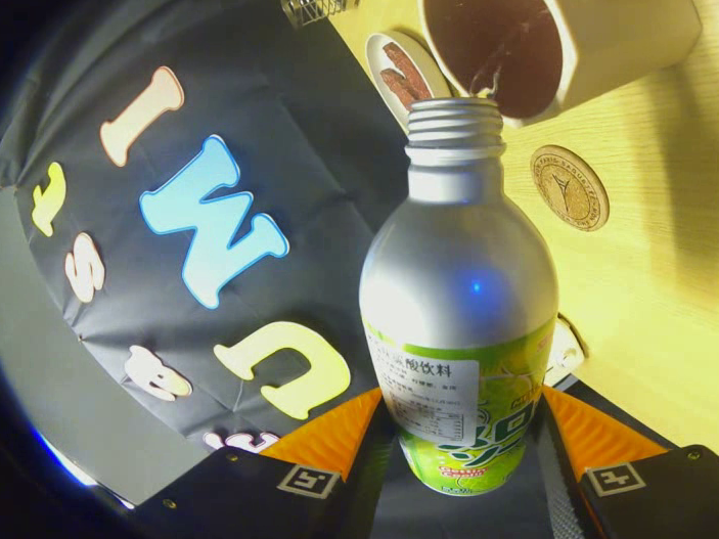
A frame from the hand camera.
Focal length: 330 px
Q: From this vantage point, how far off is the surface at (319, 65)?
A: About 25.0 inches.
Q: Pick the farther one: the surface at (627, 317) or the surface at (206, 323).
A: The surface at (206, 323).
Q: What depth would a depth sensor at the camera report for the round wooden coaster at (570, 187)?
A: About 10.0 inches.
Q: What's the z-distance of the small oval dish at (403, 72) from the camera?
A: About 14.1 inches.
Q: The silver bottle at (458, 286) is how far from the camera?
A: About 3.1 inches.
